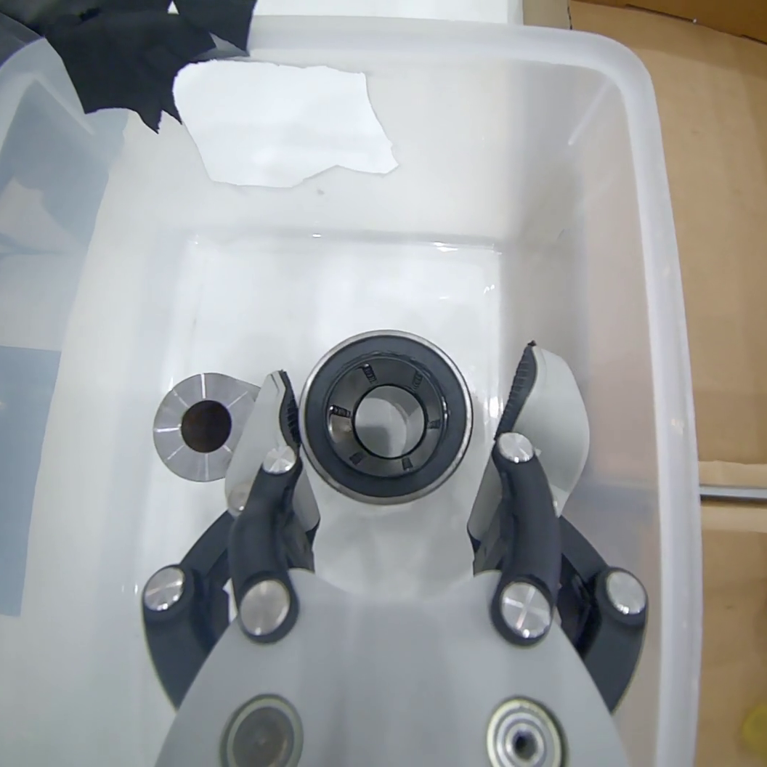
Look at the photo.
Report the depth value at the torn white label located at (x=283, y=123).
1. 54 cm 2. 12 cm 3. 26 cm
2
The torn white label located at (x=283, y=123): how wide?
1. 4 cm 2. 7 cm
2
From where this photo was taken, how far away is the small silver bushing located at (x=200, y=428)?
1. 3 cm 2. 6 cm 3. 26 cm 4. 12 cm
4
